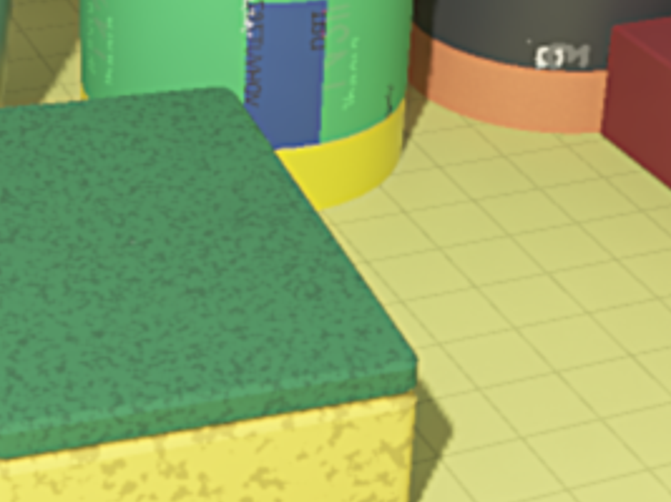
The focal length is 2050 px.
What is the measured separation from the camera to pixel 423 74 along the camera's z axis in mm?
461

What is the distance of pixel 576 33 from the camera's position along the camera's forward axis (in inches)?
17.22

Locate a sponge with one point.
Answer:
(139,342)

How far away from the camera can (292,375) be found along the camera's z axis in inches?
11.88

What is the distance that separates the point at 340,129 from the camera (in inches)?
16.01

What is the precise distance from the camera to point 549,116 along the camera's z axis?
447mm

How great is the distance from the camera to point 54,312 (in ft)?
1.030
